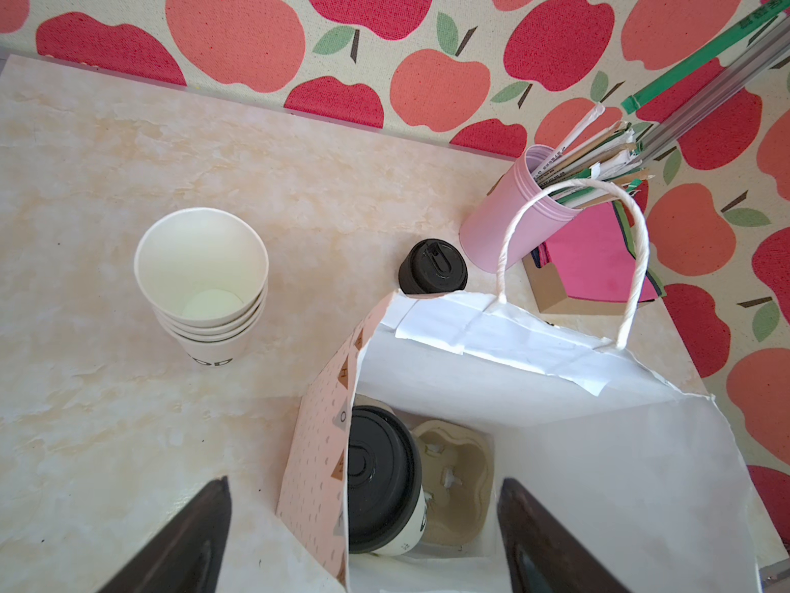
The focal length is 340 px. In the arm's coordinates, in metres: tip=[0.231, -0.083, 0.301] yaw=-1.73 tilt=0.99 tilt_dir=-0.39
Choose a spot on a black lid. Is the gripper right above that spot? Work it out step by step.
Black lid: at (383, 453)
Spot straight below the gripper: (267, 493)
Error right in the image ≈ 0.052 m
Error up in the image ≈ 0.022 m
Image right, in the arm's axes = (cos(yaw), sin(yaw)) = (cos(-1.73), sin(-1.73)) = (-0.159, -0.987)
Image up, in the arm's axes = (-sin(yaw), cos(yaw)) = (0.987, -0.159)
Move = error right × image right + error up × image up = 0.052 × (-0.159, -0.987) + 0.022 × (0.987, -0.159) = (0.013, -0.055) m
New position = tip + move = (0.231, -0.083) + (0.013, -0.055) = (0.244, -0.138) m
Distance to move = √(0.013² + (-0.055)²) = 0.057 m
Lined up (within 0.02 m)? 0.057 ≥ 0.02, so no
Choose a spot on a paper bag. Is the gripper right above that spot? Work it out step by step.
Paper bag: at (620, 449)
Spot straight below the gripper: (267, 493)
Error right in the image ≈ 0.222 m
Error up in the image ≈ 0.025 m
Image right, in the arm's axes = (cos(yaw), sin(yaw)) = (cos(-1.73), sin(-1.73)) = (-0.159, -0.987)
Image up, in the arm's axes = (-sin(yaw), cos(yaw)) = (0.987, -0.159)
Move = error right × image right + error up × image up = 0.222 × (-0.159, -0.987) + 0.025 × (0.987, -0.159) = (-0.011, -0.223) m
New position = tip + move = (0.231, -0.083) + (-0.011, -0.223) = (0.220, -0.306) m
Distance to move = √((-0.011)² + (-0.223)²) = 0.223 m
Lined up (within 0.02 m)? 0.223 ≥ 0.02, so no
